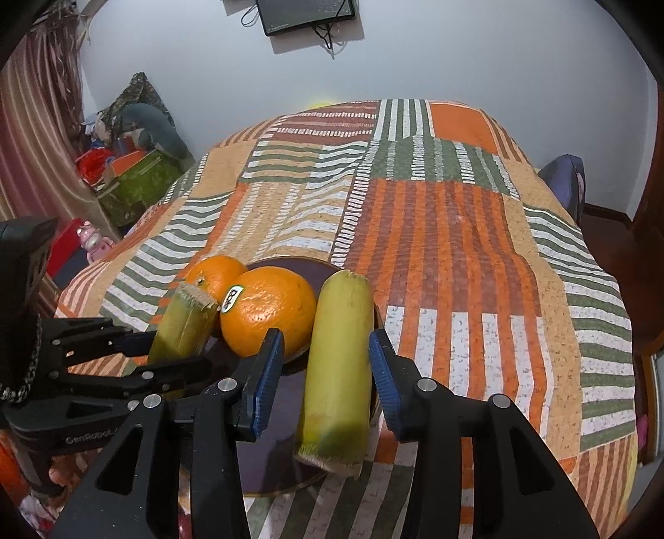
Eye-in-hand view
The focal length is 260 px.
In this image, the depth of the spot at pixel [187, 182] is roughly 442 millimeters.
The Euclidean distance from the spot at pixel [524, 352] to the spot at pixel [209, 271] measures 242 millimeters.
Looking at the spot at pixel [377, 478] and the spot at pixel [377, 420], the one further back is the spot at pixel [377, 420].
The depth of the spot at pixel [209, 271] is 191 millimeters.
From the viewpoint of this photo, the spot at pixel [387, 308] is 182 millimeters away.
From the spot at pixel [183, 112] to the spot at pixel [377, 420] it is 1656 millimeters.
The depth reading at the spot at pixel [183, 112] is 1105 millimeters.
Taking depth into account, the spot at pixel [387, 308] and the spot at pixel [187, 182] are 465 millimeters apart.
